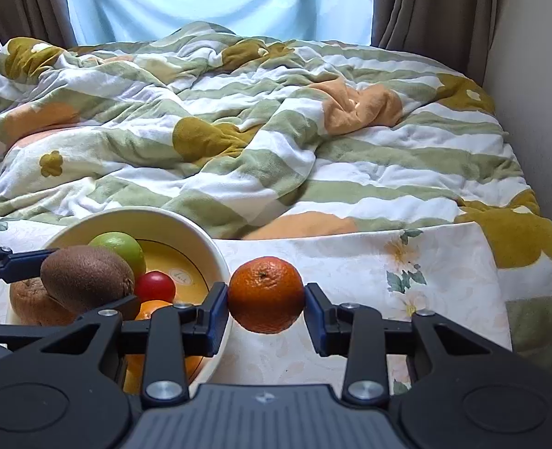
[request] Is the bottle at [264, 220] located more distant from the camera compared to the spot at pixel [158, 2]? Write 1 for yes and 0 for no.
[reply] Can't see any bottle.
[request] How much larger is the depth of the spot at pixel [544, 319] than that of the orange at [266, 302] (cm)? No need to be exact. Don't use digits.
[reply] Twenty-two centimetres.
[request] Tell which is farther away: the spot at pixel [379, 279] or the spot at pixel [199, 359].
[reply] The spot at pixel [379, 279].
